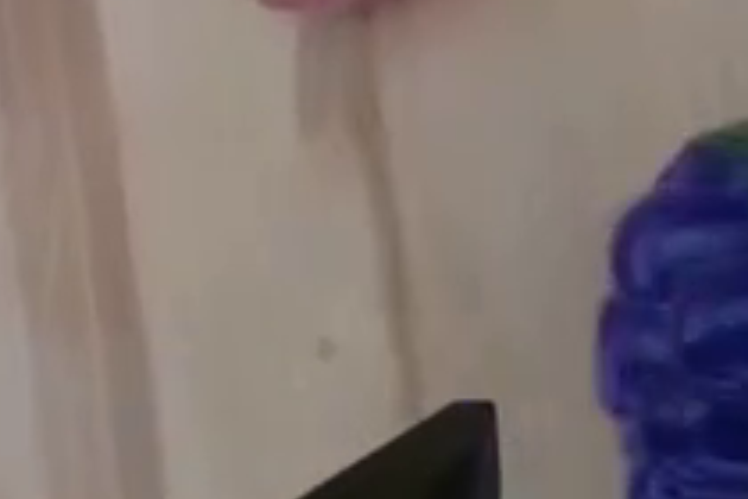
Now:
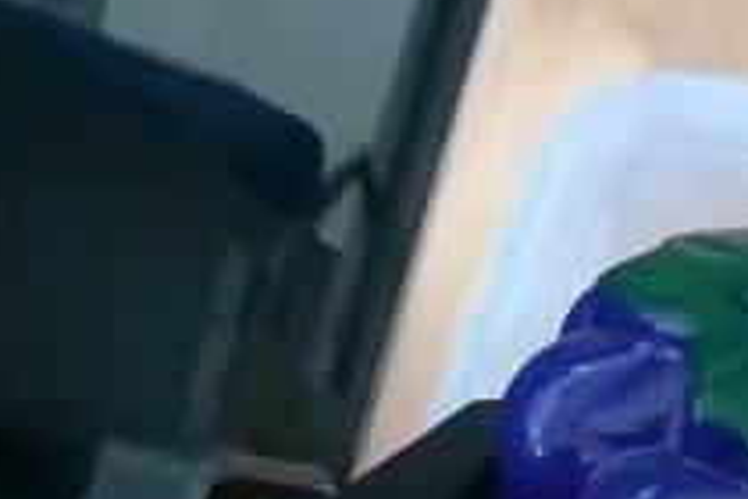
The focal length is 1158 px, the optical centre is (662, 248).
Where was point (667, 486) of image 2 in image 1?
moved
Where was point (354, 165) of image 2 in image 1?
out of view
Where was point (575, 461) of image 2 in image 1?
moved
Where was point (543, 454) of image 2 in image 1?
moved
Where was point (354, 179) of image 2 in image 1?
out of view
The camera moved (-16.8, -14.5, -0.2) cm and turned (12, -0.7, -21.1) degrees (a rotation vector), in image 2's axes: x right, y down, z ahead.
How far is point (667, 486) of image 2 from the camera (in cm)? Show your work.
Same point in image 1: it moved, so can't triangulate
Depth by eye ≈ 8.1 cm
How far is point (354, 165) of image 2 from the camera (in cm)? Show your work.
Same point in image 1: out of view, so can't triangulate
Depth by eye ≈ 27.5 cm
